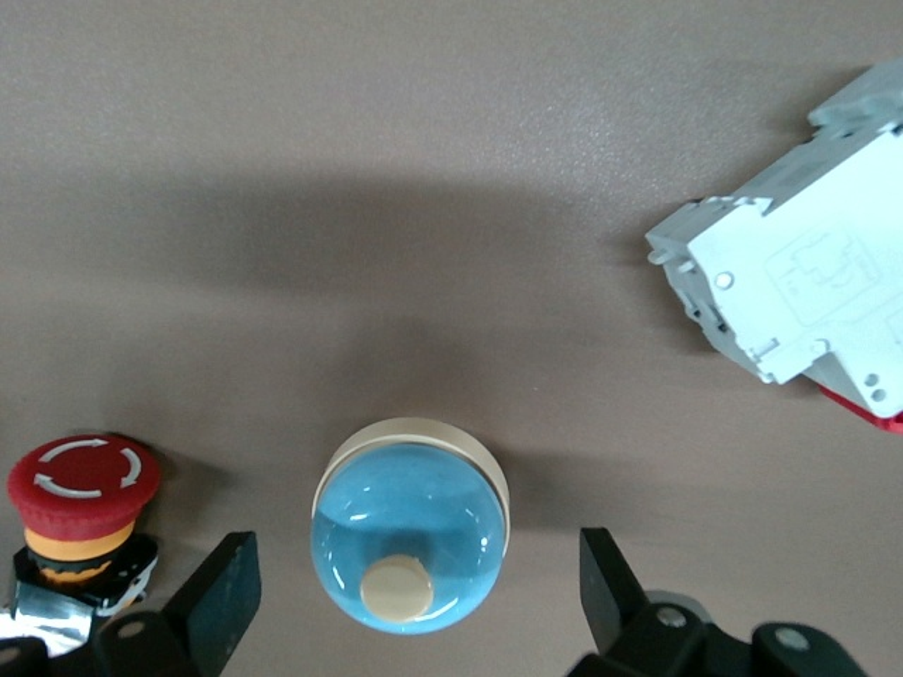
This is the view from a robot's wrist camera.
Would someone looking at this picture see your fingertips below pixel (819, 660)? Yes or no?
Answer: No.
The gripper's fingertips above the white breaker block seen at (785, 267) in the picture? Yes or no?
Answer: No.
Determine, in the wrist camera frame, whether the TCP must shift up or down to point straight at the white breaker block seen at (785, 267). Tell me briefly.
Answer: Up.
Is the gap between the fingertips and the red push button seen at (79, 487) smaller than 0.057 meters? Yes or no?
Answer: No
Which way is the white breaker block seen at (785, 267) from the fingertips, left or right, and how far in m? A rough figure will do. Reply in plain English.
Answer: 0.09 meters right to line up with the white breaker block seen at (785, 267).
